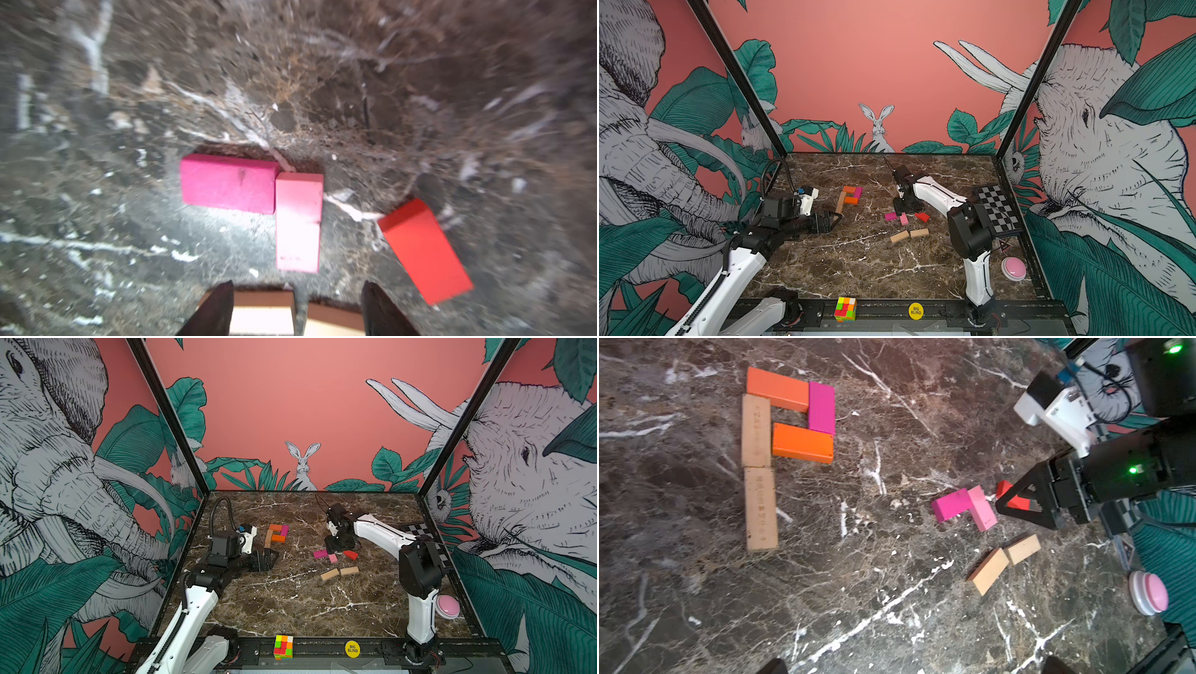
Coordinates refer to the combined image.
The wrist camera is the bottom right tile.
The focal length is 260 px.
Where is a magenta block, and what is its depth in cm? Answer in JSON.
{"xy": [823, 408], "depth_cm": 30.0}
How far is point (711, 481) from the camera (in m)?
0.242
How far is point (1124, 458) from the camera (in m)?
0.236
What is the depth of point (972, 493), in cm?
38.2
